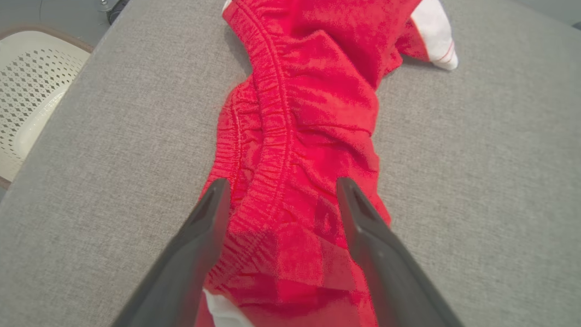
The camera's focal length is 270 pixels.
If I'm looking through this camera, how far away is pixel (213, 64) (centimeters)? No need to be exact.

about 19 cm

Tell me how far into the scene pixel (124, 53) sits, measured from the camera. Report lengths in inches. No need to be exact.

about 8 in

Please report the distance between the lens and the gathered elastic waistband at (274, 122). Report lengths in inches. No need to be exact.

about 6 in

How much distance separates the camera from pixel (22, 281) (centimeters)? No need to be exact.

about 14 cm

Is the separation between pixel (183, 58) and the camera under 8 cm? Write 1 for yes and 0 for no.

0

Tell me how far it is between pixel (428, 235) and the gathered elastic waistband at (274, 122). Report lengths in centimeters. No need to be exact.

about 11 cm

